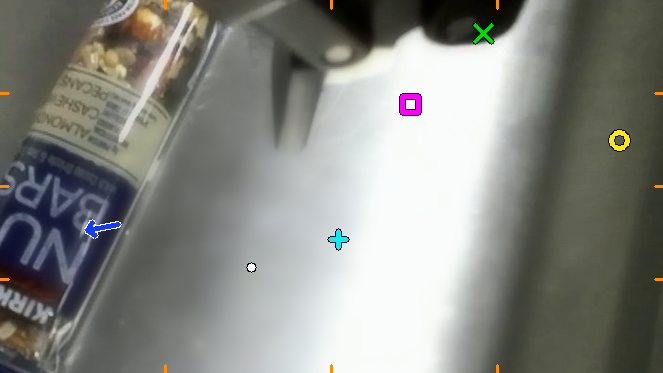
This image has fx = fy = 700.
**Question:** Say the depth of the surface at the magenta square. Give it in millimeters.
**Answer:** around 219 millimeters

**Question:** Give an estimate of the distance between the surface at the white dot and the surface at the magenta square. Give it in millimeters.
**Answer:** around 70 millimeters

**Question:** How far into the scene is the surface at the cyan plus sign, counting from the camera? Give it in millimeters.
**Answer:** around 203 millimeters

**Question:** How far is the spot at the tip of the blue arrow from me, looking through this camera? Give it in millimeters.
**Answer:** around 175 millimeters

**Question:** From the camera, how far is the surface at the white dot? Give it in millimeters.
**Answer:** around 197 millimeters

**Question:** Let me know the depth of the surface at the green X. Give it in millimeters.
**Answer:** around 116 millimeters

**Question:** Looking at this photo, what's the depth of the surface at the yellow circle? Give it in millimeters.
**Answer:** around 206 millimeters

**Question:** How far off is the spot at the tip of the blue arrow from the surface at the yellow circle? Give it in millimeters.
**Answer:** around 146 millimeters

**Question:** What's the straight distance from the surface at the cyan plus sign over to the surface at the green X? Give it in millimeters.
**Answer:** around 98 millimeters

